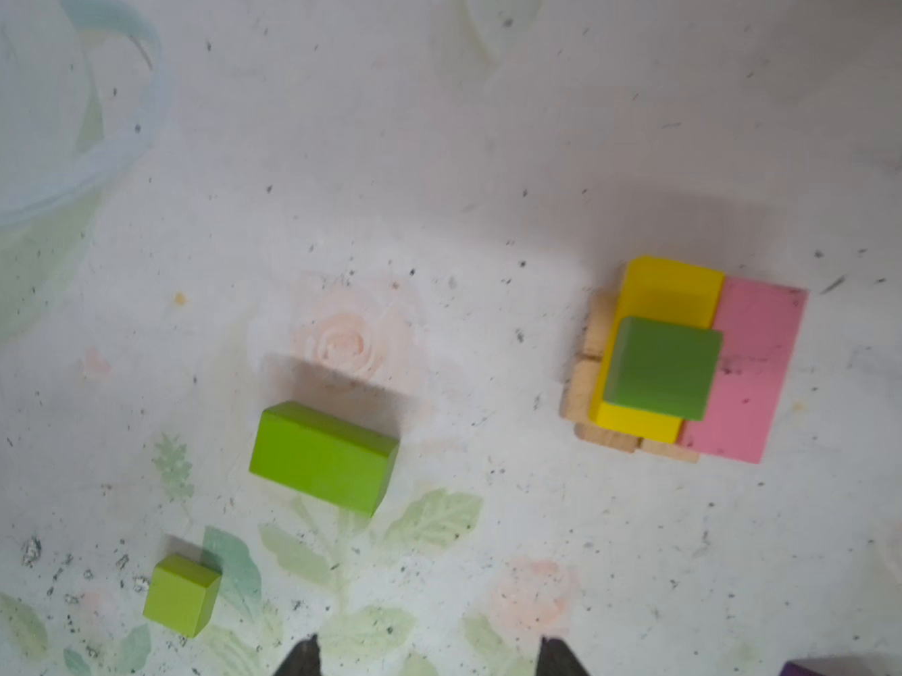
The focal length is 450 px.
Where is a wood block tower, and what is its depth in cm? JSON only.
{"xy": [685, 370], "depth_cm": 14.8}
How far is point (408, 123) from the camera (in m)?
0.21
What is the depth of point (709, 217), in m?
0.20
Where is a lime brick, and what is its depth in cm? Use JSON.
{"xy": [321, 458], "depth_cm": 20.2}
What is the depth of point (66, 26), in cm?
22.0
